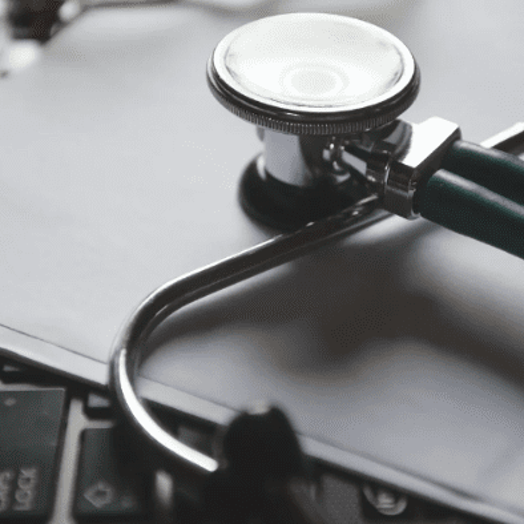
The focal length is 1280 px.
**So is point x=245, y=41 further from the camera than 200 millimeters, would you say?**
yes

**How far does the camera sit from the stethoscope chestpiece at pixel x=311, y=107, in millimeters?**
I'd say 259 millimeters.

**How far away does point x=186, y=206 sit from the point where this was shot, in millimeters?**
Approximately 286 millimeters.

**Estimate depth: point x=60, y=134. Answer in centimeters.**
It's roughly 30.4 centimeters from the lens.

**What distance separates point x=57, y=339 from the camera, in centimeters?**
Close to 25.2 centimeters.

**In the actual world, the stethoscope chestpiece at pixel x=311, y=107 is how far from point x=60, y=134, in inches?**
Looks like 3.0 inches.

